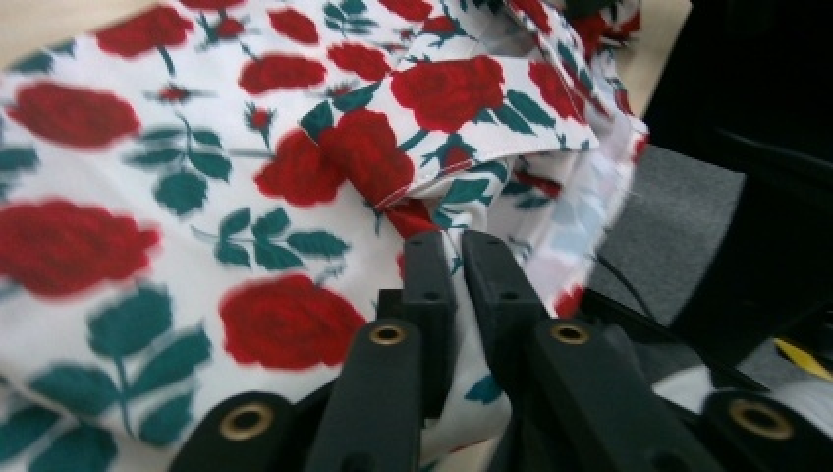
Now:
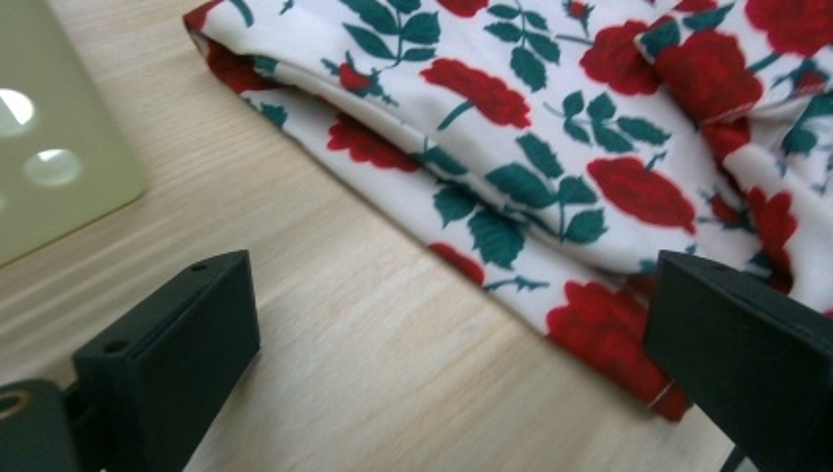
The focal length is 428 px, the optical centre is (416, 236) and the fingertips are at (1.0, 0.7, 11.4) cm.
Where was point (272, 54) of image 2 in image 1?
out of view
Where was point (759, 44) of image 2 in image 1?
[406, 122]
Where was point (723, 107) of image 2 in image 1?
[384, 191]
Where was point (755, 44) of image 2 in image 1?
[403, 122]
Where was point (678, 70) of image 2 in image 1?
[338, 154]
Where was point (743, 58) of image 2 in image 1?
[393, 137]
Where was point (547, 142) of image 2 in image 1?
[163, 287]
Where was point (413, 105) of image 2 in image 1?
out of view
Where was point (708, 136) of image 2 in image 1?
[396, 222]
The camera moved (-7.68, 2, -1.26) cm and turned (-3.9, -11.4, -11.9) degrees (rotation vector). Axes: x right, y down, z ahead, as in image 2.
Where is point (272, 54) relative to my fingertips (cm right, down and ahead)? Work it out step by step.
Same point in image 1: out of view, so can't triangulate
Estimated depth ≈ 12.3 cm
Right of the camera = (x - centre x) · depth / focal length = (272 - 416) · 12.3 / 428 = -4.1 cm
Down from the camera = (y - centre y) · depth / focal length = (54 - 236) · 12.3 / 428 = -5.2 cm
Offset = (right, down, depth) - fingertips = (-4.1, -5.2, 12.3) - (1.0, 0.7, 11.4) = (-5.1, -5.9, 0.9) cm
Would closing now pinch that exact spot? no
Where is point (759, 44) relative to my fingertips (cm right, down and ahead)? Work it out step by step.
Same point in image 1: (406, 122)
Lens distortion: small
Without the rotation = (406, 122) rotated by (3.9, 11.4, 11.9) degrees = (520, 97)
Disparity in x = 520 - 759 = -239 px
Pixels from centre = 520 - 416 = 104 px
Depth = (focal length · move right - pixels from centre · move ahead) / disparity = (428 · (-7.68) - 104 · (-1.26)) / (-239) = (-3287.04 - (-131.04)) / (-239) = -3156 / (-239) = 13.2 cm
Right of the camera = (x - centre x) · depth / focal length = (759 - 416) · 13.2 / 428 = 10.6 cm
Down from the camera = (y - centre y) · depth / focal length = (44 - 236) · 13.2 / 428 = -5.9 cm
Offset = (right, down, depth) - fingertips = (10.6, -5.9, 13.2) - (1.0, 0.7, 11.4) = (9.6, -6.6, 1.8) cm
Would closing now pinch that exact spot? no
